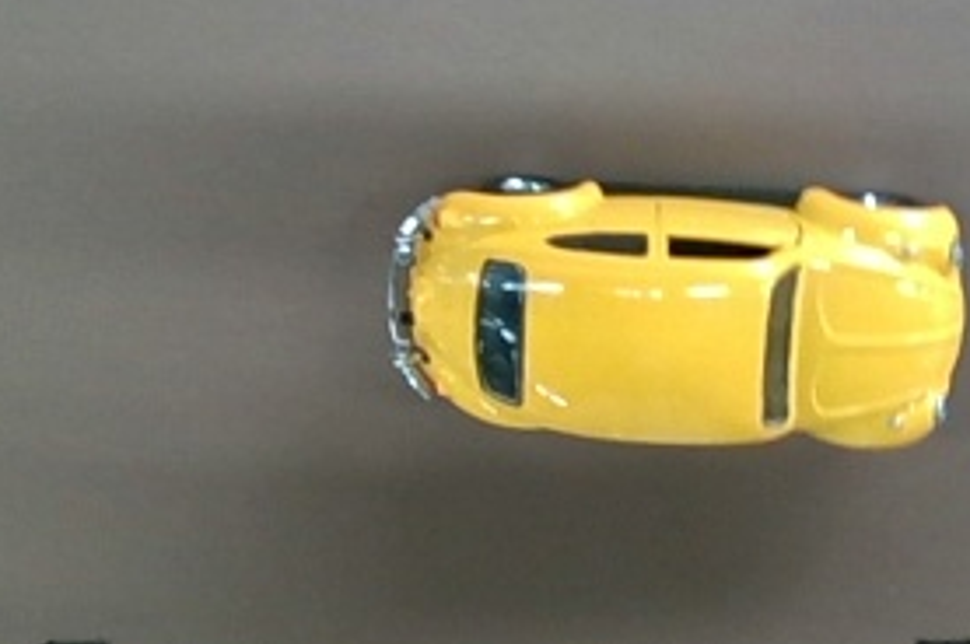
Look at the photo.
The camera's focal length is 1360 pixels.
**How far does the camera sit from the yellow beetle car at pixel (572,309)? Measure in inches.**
Looks like 9.4 in.

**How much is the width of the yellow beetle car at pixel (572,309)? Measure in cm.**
It measures about 4.7 cm.

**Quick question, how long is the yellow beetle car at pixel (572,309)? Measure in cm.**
About 11.0 cm.

